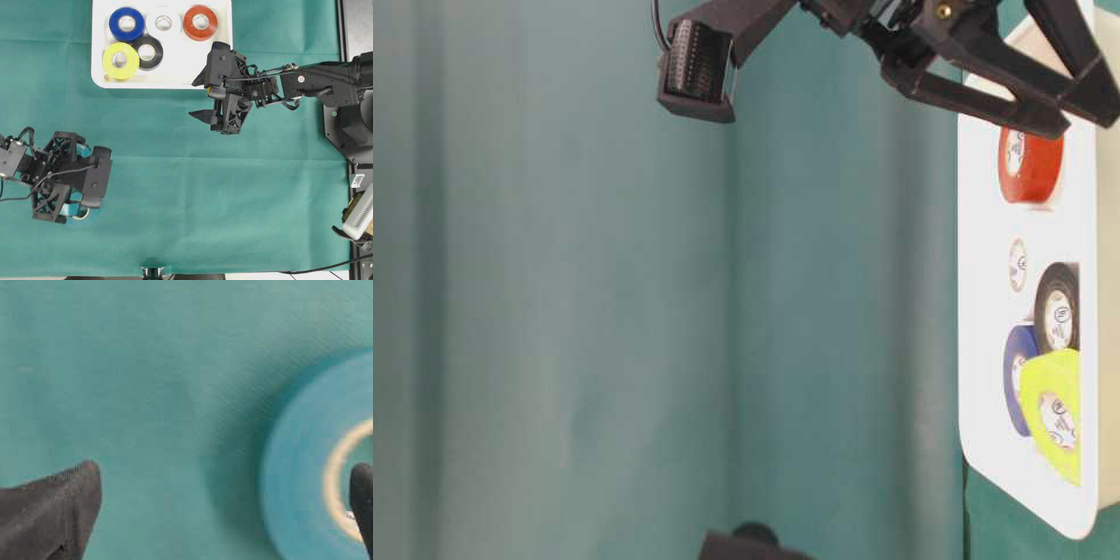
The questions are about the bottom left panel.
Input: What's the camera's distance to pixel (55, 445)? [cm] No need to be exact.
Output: I'd estimate 21 centimetres.
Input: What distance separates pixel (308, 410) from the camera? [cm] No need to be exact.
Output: Roughly 19 centimetres.
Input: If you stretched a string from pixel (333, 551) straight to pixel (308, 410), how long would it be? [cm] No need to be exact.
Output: My estimate is 4 centimetres.
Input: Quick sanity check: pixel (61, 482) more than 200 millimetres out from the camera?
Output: nope
